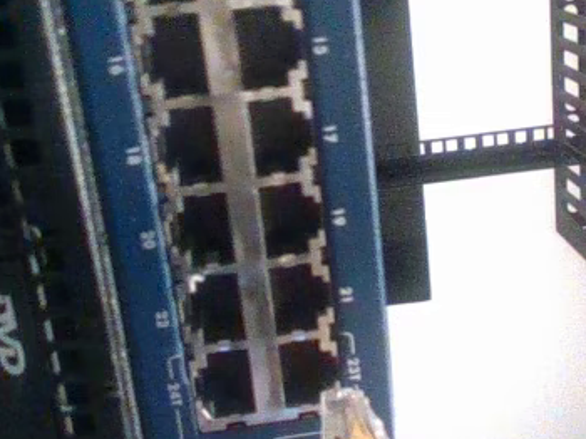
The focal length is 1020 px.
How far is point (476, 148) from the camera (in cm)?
93.5
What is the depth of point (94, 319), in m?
0.161
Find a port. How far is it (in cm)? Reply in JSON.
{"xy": [280, 129], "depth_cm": 16.9}
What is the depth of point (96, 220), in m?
0.161
